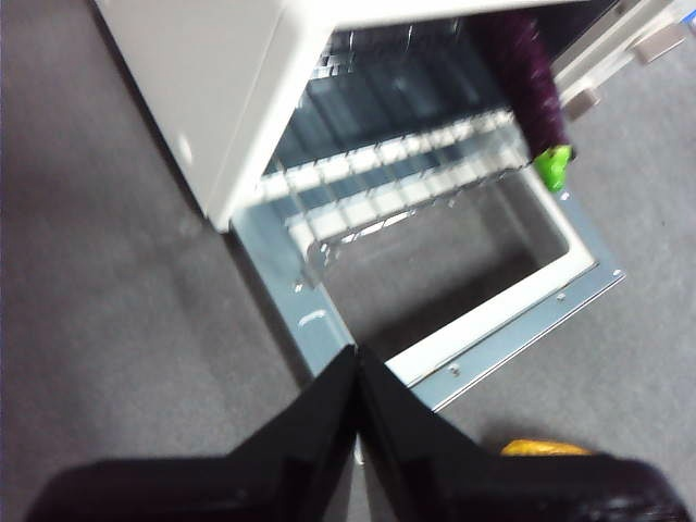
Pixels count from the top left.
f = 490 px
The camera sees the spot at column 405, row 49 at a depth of 43 cm.
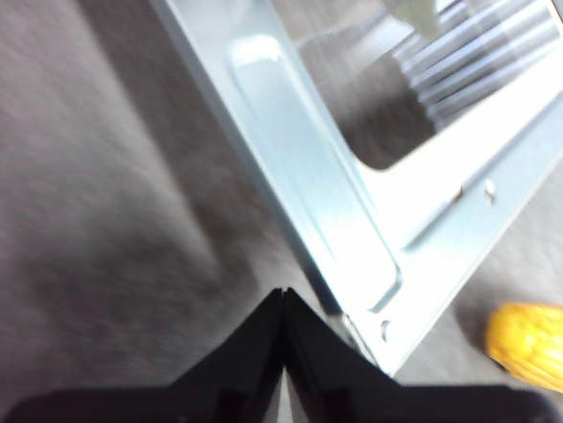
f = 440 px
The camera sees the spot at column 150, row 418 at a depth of 5 cm.
